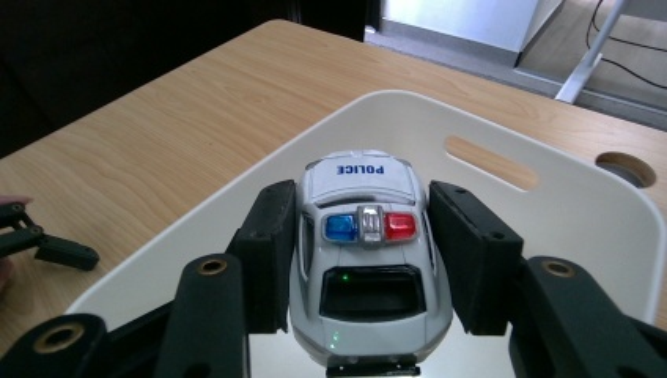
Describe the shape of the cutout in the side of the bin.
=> It is a long, narrow slot with rounded ends.
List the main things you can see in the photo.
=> toy police car, white bin, wooden table, black gripper fingers
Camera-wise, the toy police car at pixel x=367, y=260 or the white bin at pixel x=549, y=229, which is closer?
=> The toy police car
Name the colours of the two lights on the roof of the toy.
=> blue and red
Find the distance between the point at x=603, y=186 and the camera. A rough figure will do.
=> 20 cm
